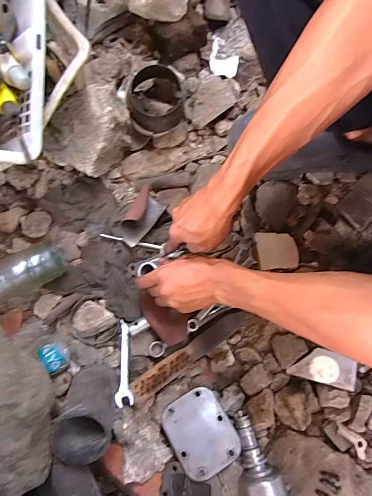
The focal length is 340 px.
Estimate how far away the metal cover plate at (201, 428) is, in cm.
52.3
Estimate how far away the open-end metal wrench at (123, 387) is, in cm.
54.7
